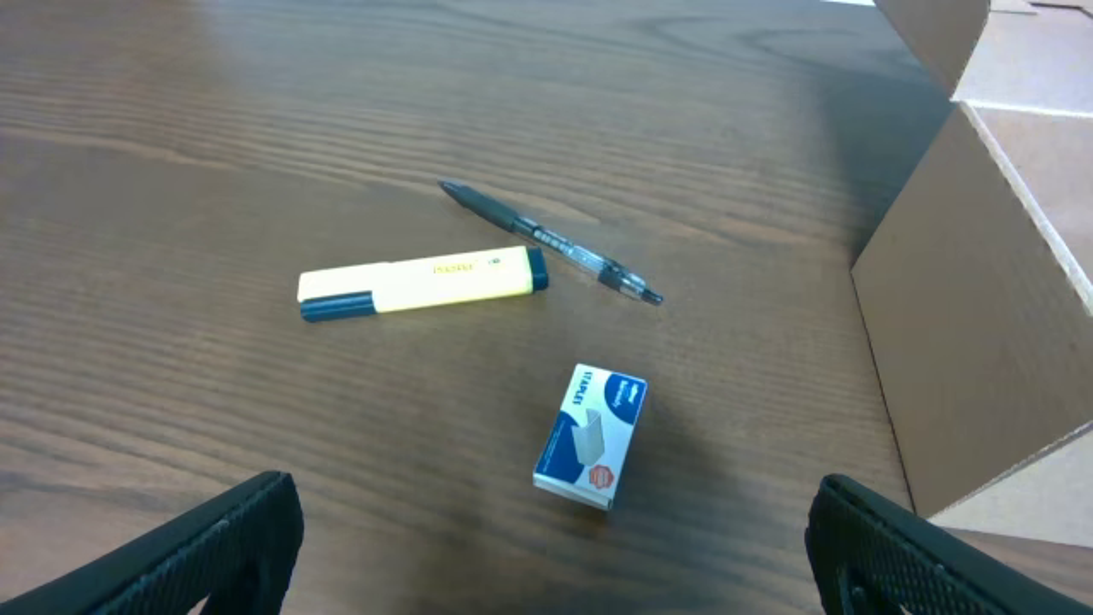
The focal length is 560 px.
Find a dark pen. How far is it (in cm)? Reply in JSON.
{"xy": [612, 274], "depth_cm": 27.9}
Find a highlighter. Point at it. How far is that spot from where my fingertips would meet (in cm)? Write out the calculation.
Where the fingertips would meet: at (545, 504), depth: about 9.5 cm
Highlighter: at (490, 274), depth: about 26.7 cm
Forward = object depth - fingertip depth = 26.7 - 9.5 = 17.2 cm
Right of the fingertips: about -2.8 cm
Down from the fingertips: about -5.0 cm
Total distance = sqrt(forward^2 + right^2 + down^2) = sqrt(17.2^2 + (-2.8)^2 + (-5.0)^2) = 18.1 cm
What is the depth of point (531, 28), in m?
0.457
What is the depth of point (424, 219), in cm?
30.9
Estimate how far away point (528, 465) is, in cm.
22.2
